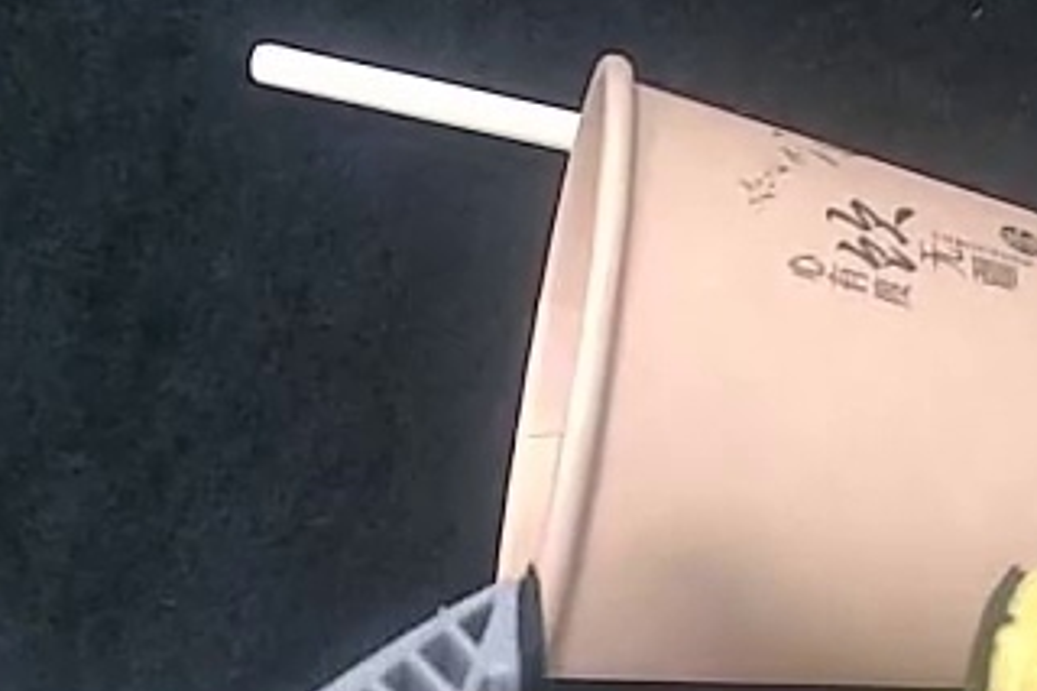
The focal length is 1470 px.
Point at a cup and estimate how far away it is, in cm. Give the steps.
Location: (931, 433)
Opposite edges: (891, 686), (965, 189)
Apparent span = √((965 - 891)² + (686 - 189)²) = 502 px
Actual span ≈ 5.7 cm
Distance from the camera = focal length × actual span / apparent span = 1470 × 5.7 / 502 = 16.7 cm
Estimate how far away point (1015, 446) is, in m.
0.155
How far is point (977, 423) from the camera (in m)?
0.154
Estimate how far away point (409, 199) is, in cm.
22.3
